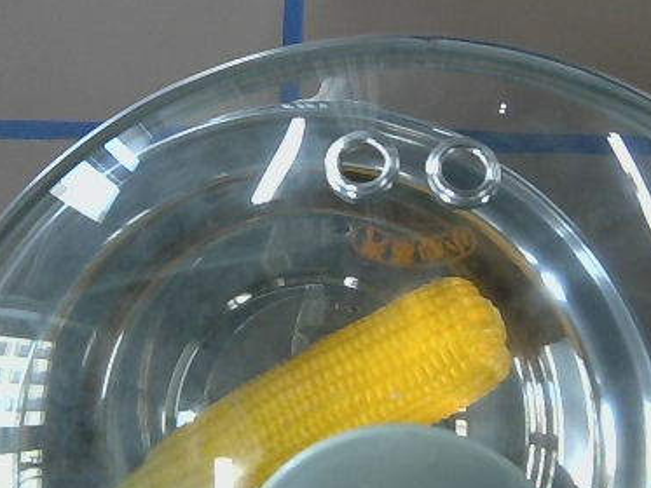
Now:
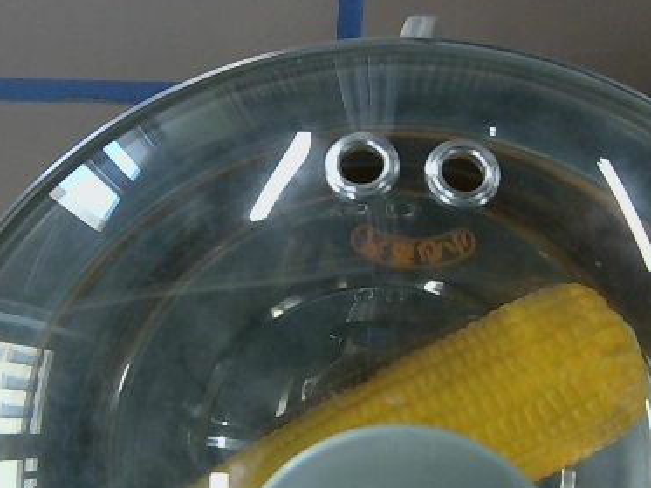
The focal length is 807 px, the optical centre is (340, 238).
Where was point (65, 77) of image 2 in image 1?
[60, 120]
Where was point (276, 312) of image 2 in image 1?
[233, 306]
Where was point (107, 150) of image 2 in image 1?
moved
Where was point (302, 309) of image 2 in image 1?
[253, 303]
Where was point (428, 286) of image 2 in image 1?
[352, 283]
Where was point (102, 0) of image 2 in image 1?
[90, 58]
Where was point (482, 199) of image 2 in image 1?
moved
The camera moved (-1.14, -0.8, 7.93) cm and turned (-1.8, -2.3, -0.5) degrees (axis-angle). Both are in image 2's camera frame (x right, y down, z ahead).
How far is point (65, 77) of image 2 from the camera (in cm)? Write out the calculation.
Match in image 1: (60, 120)
Lens distortion: small
Without the rotation = (60, 120) rotated by (1.8, 2.3, 0.5) degrees = (96, 93)
Parallax in x = 96 − 65 = 31 px
Pixels from centre = 96 − 340 = -244 px
Depth = (focal length × move right − pixels from centre × move ahead) ÷ parallax = (807 × (-1.14) − (-244) × 7.93) ÷ 31 = (-919.98 − (-1934.92)) ÷ 31 = 1014.94 ÷ 31 = 32.7 cm
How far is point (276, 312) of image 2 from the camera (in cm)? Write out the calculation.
Match in image 1: (233, 306)
Lens distortion: small
Without the rotation = (233, 306) rotated by (1.8, 2.3, 0.5) degrees = (266, 279)
Parallax in y = 279 − 312 = -33 px
Pixels from centre = 279 − 238 = 41 px
Depth = (focal length × move down − pixels from centre × move ahead) ÷ parallax = (807 × (-0.8) − 41 × 7.93) ÷ (-33) = (-645.6 − 325.13) ÷ (-33) = -970.73 ÷ (-33) = 29.4 cm
